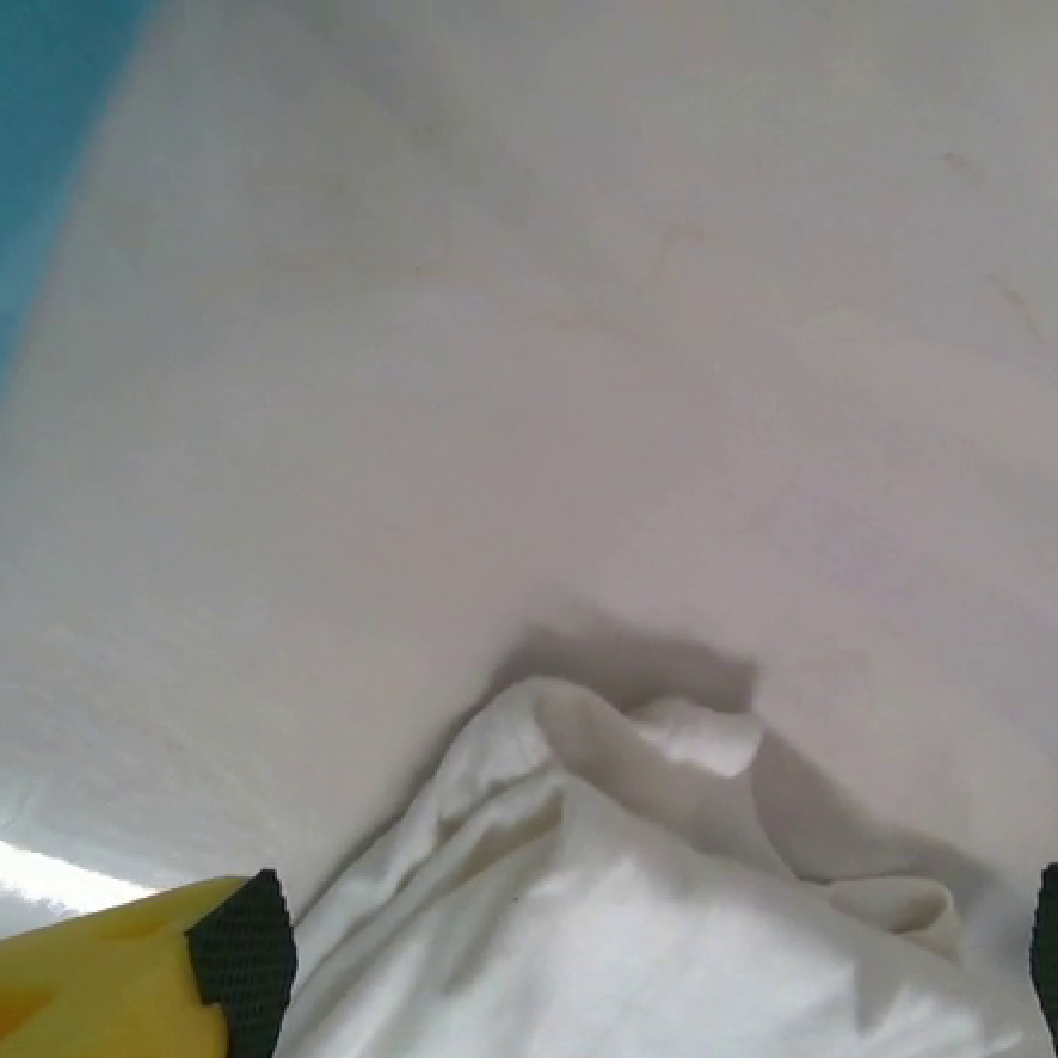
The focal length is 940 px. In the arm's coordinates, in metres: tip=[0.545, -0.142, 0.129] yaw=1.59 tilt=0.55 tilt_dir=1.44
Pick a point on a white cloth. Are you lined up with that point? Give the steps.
White cloth: at (576, 954)
Where the gripper would land: (365, 527)
Error right in the image ≈ 0.022 m
Error up in the image ≈ -0.098 m
Image right, in the arm's axes = (cos(yaw), sin(yaw)) = (cos(1.59), sin(1.59)) = (-0.019, 1.000)
Image up, in the arm's axes = (-sin(yaw), cos(yaw)) = (-1.000, -0.019)
Move = error right × image right + error up × image up = 0.022 × (-0.019, 1.000) + (-0.098) × (-1.000, -0.019) = (0.098, 0.024) m
New position = tip + move = (0.545, -0.142) + (0.098, 0.024) = (0.643, -0.118) m
Length of the move = √(0.098² + 0.024²) = 0.101 m
Lined up (within 0.02 m)? 0.101 ≥ 0.02, so no
